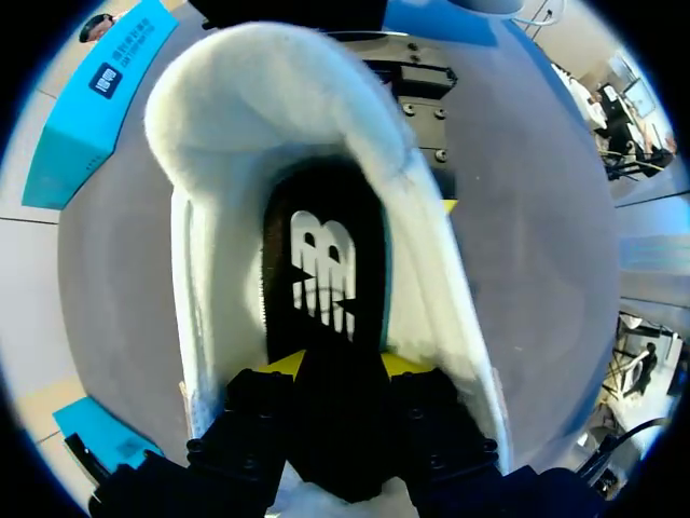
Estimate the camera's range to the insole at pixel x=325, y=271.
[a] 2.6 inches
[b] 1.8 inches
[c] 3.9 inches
[c] 3.9 inches

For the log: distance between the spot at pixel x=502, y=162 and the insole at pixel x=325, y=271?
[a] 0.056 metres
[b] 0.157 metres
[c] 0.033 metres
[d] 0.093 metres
[b] 0.157 metres

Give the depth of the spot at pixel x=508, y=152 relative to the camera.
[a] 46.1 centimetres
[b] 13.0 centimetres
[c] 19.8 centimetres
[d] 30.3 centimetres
[b] 13.0 centimetres

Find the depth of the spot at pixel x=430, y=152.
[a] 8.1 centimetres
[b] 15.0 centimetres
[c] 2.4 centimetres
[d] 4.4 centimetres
[a] 8.1 centimetres

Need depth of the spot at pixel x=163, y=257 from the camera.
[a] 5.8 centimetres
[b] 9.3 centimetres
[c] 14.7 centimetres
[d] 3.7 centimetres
[c] 14.7 centimetres

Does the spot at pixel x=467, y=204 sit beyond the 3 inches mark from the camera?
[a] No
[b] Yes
[b] Yes

